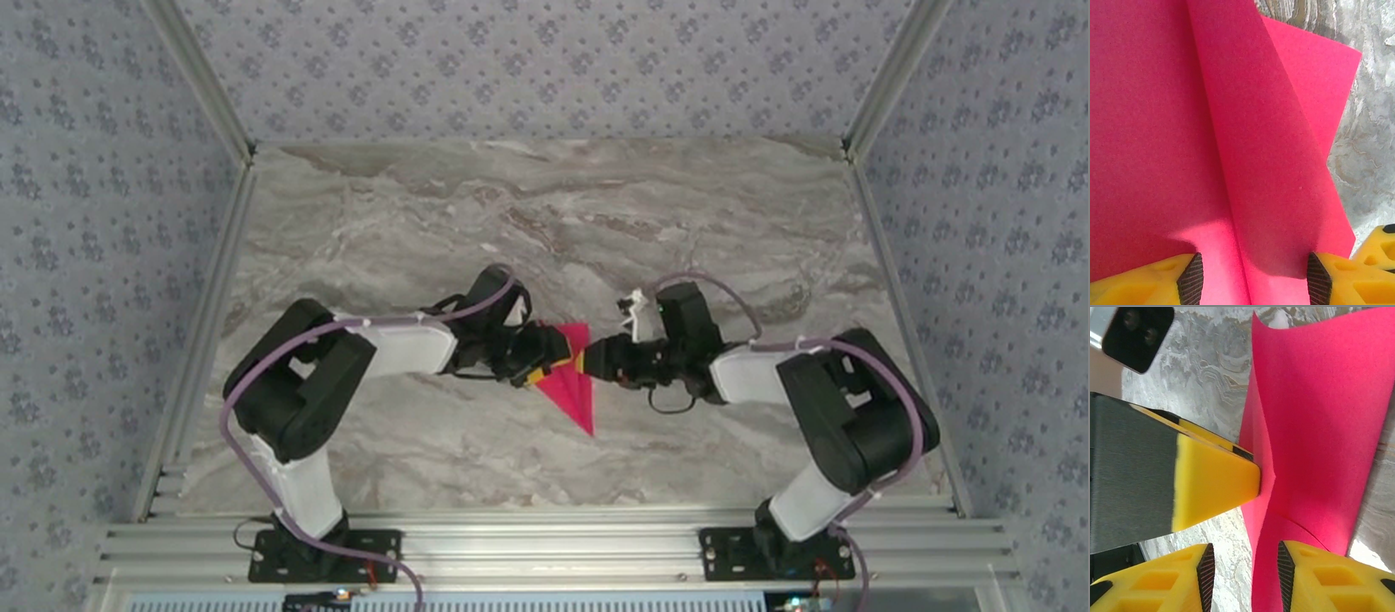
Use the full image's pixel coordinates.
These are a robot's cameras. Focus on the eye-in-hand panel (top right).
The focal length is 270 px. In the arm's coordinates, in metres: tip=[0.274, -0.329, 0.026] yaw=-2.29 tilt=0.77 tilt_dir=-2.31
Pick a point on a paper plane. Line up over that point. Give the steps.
Paper plane: pixel (1157, 138)
Where the gripper would land: (1250, 264)
Gap right in the picture ≈ -0.021 m
Gap up in the picture ≈ 0.050 m
Picture right, in the arm's axes = (cos(yaw), sin(yaw)) = (cos(-2.29), sin(-2.29)) = (-0.659, -0.752)
Picture up, in the arm's axes = (-sin(yaw), cos(yaw)) = (0.752, -0.659)
Move = gap right * picture right + gap up * picture up = -0.021 * (-0.659, -0.752) + 0.050 * (0.752, -0.659) = (0.051, -0.017) m
Target = tip + move = (0.274, -0.329) + (0.051, -0.017) = (0.325, -0.346) m
Distance to move = sqrt(0.051^2 + (-0.017)^2) = 0.054 m
Lined up before the move (within 0.02 m)? 0.054 >= 0.02, so no
